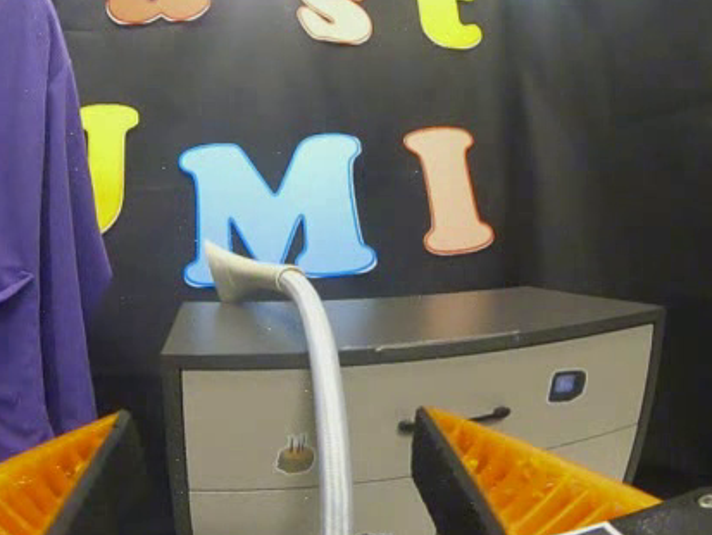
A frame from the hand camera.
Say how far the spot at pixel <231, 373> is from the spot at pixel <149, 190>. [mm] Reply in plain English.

Around 663 millimetres.

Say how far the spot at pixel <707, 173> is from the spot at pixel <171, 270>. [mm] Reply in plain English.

Around 952 millimetres.

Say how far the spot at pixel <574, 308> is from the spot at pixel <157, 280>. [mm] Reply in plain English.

Around 710 millimetres.

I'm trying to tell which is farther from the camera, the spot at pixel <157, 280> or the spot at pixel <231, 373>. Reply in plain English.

The spot at pixel <157, 280>, I'd say.

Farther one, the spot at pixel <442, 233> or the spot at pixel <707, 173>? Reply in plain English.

The spot at pixel <442, 233>.

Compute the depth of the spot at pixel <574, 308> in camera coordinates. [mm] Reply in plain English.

Maybe 611 millimetres.

